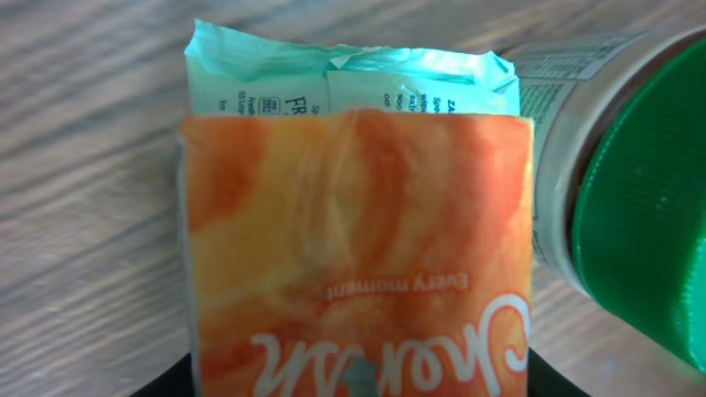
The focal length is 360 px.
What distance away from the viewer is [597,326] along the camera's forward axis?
0.182 m

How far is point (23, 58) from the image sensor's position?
9.5 cm

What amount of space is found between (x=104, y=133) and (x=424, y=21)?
0.338 feet

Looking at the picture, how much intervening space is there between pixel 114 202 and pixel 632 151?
0.457 feet

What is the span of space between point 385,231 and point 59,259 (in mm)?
117

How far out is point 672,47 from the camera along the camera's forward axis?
7.6 cm

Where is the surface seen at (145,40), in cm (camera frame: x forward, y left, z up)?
(9.9, 5.8, 4.4)

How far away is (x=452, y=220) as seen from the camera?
5.5 centimetres

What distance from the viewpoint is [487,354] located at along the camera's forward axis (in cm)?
5.7

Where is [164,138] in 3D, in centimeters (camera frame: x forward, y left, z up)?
(10.9, 5.8, 1.9)

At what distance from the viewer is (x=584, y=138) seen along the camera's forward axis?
82mm

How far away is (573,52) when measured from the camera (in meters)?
0.097

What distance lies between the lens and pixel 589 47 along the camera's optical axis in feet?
0.308

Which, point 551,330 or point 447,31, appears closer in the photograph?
point 447,31

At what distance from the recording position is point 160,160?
0.110 metres

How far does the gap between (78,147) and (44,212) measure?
2.4 centimetres

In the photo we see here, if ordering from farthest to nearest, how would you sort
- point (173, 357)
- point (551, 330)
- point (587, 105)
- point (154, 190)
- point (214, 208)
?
point (551, 330)
point (173, 357)
point (154, 190)
point (587, 105)
point (214, 208)

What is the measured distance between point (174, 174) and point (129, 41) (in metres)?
0.039

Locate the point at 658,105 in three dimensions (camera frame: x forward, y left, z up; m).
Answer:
(0.072, -0.061, 0.019)

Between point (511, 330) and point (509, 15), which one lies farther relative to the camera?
point (509, 15)

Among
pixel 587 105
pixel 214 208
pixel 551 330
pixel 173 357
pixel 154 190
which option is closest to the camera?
pixel 214 208

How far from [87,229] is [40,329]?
42 millimetres
